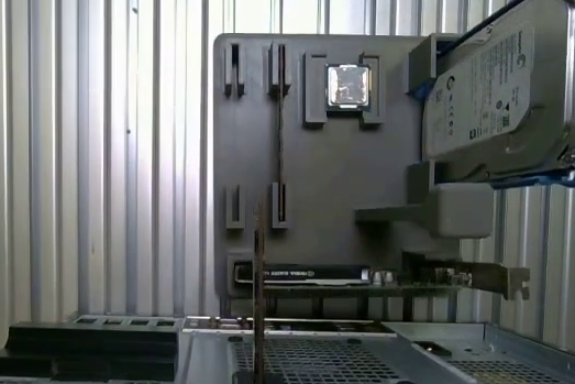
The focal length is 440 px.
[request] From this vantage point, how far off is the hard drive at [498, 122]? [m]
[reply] 0.263 metres
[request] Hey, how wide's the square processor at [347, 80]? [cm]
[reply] 3.4 centimetres
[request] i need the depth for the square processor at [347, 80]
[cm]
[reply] 34.0 centimetres
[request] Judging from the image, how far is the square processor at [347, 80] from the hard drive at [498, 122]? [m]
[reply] 0.118 metres
